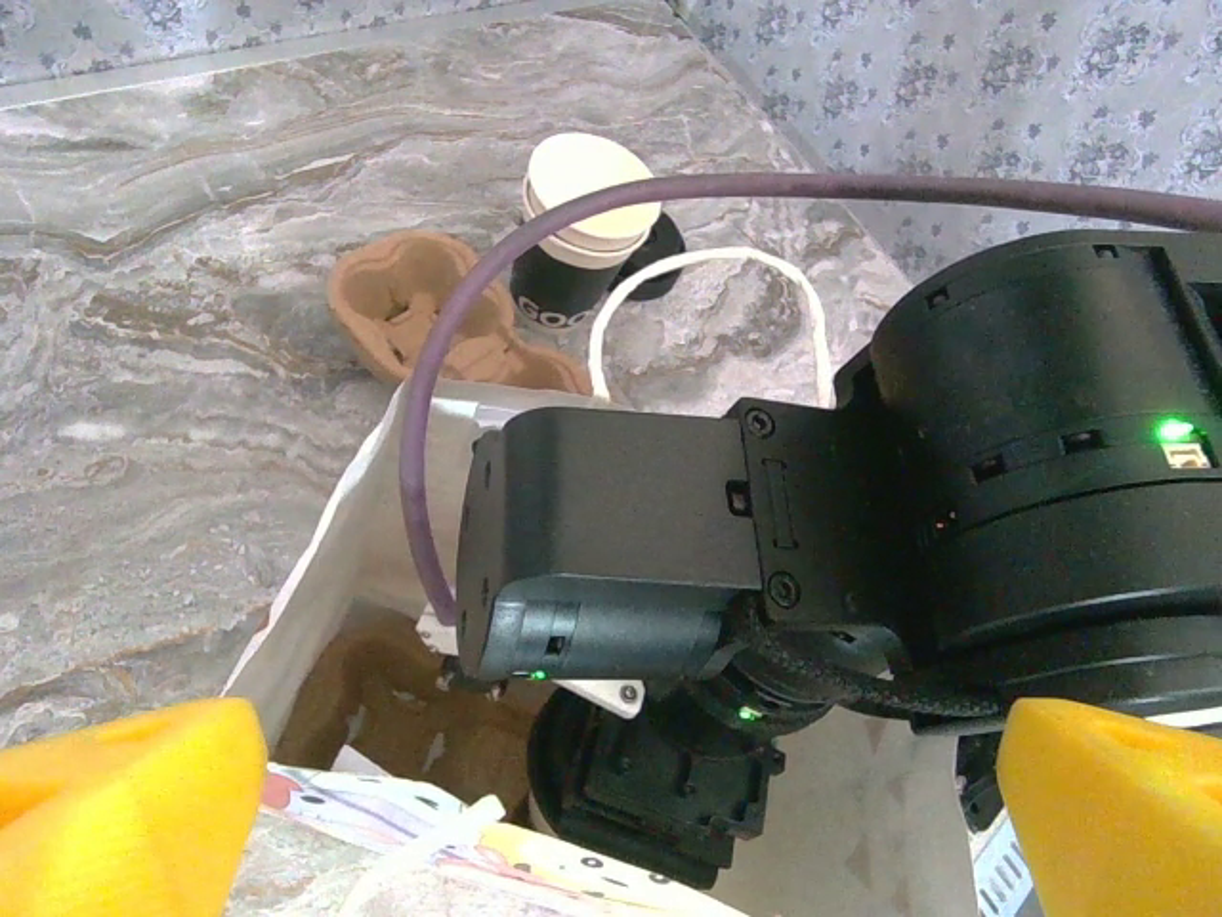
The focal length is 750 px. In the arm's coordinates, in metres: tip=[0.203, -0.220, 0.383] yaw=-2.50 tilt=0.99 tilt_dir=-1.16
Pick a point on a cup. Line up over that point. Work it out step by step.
Cup: pixel (562, 277)
Where the gripper would land: (411, 841)
Gap right in the picture ≈ 0.047 m
Gap up in the picture ≈ 0.335 m
Picture right, in the arm's axes = (cos(yaw), sin(yaw)) = (cos(-2.50), sin(-2.50)) = (-0.801, -0.598)
Picture up, in the arm's axes = (-sin(yaw), cos(yaw)) = (0.598, -0.801)
Move = gap right × picture right + gap up × picture up = 0.047 × (-0.801, -0.598) + 0.335 × (0.598, -0.801) = (0.163, -0.296) m
Goal = tip + move = (0.203, -0.220) + (0.163, -0.296) = (0.366, -0.516) m
Distance to move = √(0.163² + (-0.296)²) = 0.338 m
Lined up before the move (within 0.02 m)? 0.338 ≥ 0.02, so no
